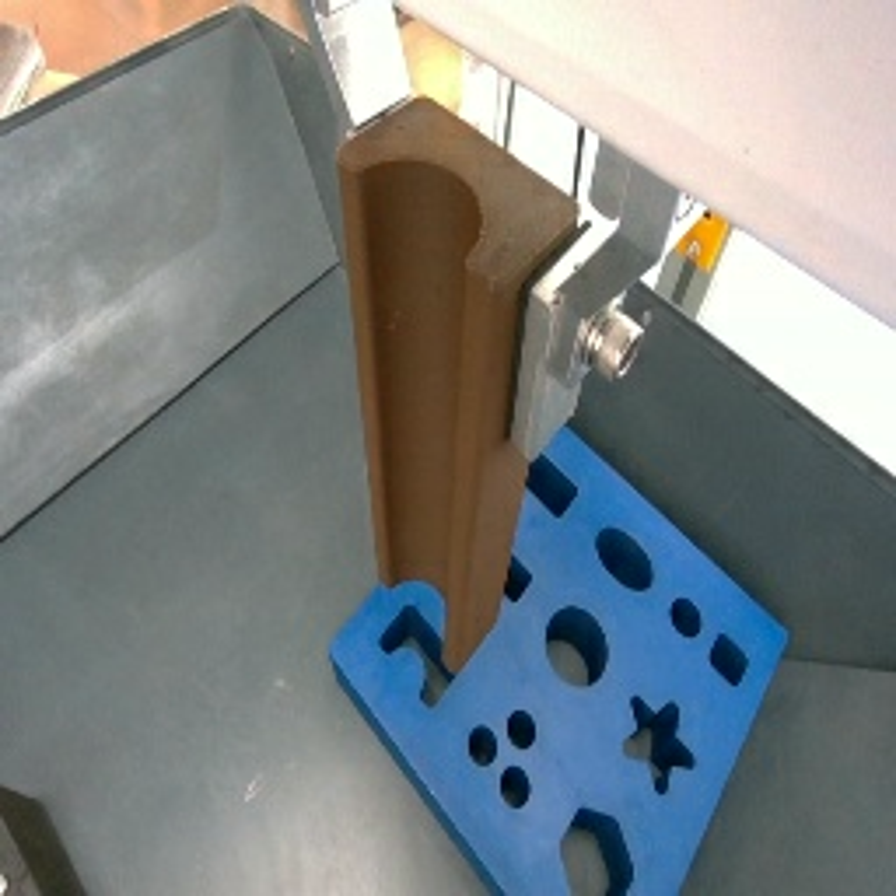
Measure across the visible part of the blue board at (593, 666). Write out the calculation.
Real size ≈ 23.2 cm
Opposite edges: (446, 826), (698, 554)
Size in the image = √((698 - 446)² + (826 - 554)²) = 371 px
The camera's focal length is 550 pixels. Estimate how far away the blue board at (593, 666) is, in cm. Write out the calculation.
Depth = focal length × real size / size in the image = 550 × 23.2 / 371 = 34.4 cm
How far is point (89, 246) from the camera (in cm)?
47.4
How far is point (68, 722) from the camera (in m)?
0.387
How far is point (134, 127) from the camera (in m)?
0.493
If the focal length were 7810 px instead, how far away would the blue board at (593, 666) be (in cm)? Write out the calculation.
Depth = focal length × real size / size in the image = 7810 × 23.2 / 371 = 488.4 cm
